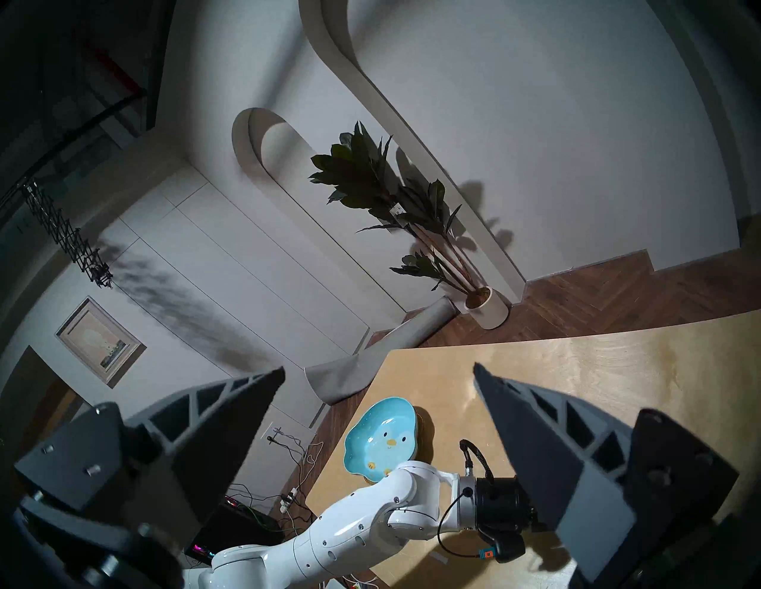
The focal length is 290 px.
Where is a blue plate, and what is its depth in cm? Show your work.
Pixel: (381, 442)
Endpoints: (344, 464), (416, 416)
Span in the image = sqrt((416 - 344)^2 + (464 - 416)^2) = 87 px
Physical span ≈ 22.6 cm
Depth = focal length * physical span / span in the image = 290 * 22.6 / 87 = 75.3 cm
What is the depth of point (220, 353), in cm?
227.9
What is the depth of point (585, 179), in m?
1.313
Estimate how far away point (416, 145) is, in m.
1.577
